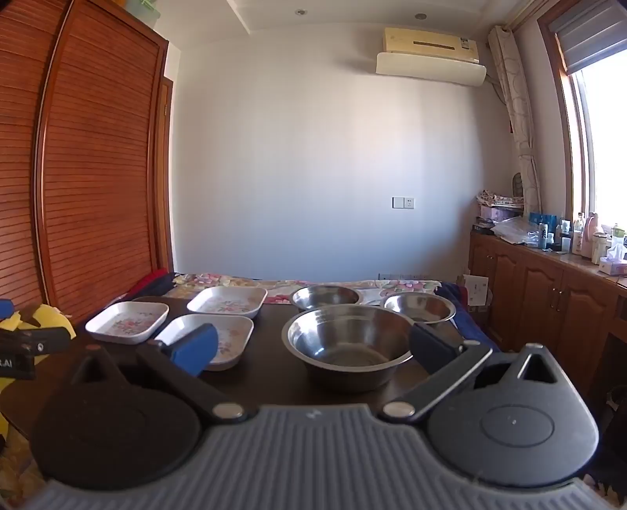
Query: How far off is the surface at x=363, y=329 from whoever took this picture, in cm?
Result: About 40.4 cm from the camera.
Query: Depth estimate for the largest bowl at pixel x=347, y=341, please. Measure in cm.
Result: It's about 40.5 cm away.
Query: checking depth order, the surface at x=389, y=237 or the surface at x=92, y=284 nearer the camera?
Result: The surface at x=92, y=284, it seems.
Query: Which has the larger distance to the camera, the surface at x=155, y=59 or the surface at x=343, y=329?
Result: That would be the surface at x=155, y=59.
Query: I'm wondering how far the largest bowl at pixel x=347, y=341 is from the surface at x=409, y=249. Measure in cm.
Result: approx 189.3 cm
